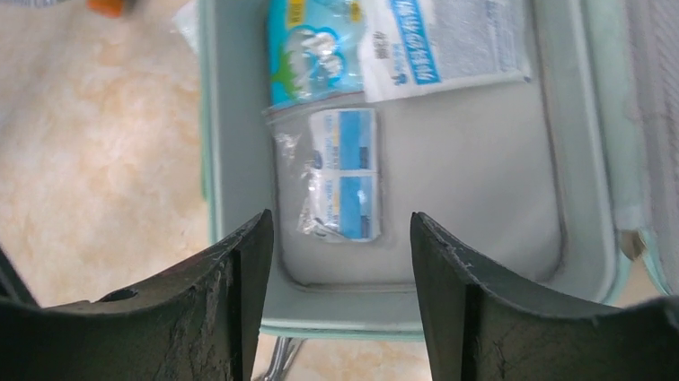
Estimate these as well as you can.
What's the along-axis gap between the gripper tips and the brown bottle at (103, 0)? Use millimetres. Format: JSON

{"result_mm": 278}

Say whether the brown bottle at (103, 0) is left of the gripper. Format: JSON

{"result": true}

